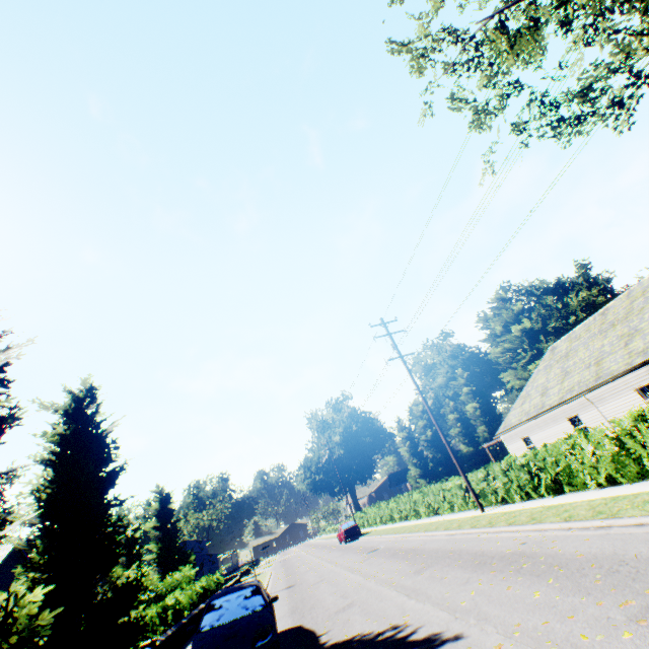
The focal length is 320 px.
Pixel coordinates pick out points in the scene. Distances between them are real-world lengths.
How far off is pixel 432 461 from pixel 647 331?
126 feet

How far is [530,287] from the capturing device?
7900 cm

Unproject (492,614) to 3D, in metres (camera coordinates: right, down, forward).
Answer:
(2.92, 5.03, 5.64)

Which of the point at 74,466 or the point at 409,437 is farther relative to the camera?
the point at 409,437

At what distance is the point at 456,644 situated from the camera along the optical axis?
16.8ft

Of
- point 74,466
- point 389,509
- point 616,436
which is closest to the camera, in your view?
point 616,436

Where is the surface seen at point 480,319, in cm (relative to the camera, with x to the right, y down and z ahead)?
(2820, -83, 5878)

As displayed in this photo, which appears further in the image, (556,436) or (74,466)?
(556,436)

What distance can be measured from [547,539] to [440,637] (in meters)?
4.65

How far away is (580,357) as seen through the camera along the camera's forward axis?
72.6ft

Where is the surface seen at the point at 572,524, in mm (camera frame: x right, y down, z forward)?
(6429, 5193, 8414)

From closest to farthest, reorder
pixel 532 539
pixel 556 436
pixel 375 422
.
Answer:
1. pixel 532 539
2. pixel 556 436
3. pixel 375 422

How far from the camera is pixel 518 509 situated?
12.9 metres

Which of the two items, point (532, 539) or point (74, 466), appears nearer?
point (532, 539)

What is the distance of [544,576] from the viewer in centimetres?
626

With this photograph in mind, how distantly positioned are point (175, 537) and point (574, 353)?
5519cm

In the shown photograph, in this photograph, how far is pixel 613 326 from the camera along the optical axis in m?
20.6

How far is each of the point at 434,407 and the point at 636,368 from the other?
167 feet

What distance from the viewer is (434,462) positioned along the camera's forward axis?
49031 mm

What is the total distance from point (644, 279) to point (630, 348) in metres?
5.42

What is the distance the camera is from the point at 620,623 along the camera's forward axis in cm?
405

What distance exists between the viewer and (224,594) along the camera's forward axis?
8.72 metres

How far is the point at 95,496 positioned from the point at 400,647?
1125 cm
